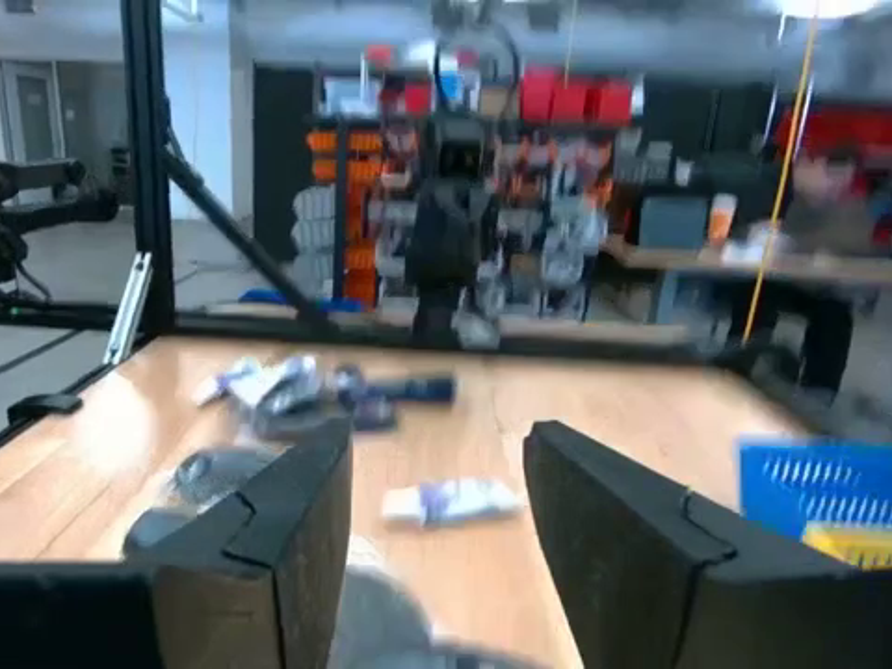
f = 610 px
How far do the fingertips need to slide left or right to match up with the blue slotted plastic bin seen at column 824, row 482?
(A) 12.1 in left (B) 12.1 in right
(B)
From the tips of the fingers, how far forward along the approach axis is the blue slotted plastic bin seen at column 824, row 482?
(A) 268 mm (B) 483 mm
(A)
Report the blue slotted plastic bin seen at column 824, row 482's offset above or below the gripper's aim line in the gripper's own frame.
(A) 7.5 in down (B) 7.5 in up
(A)
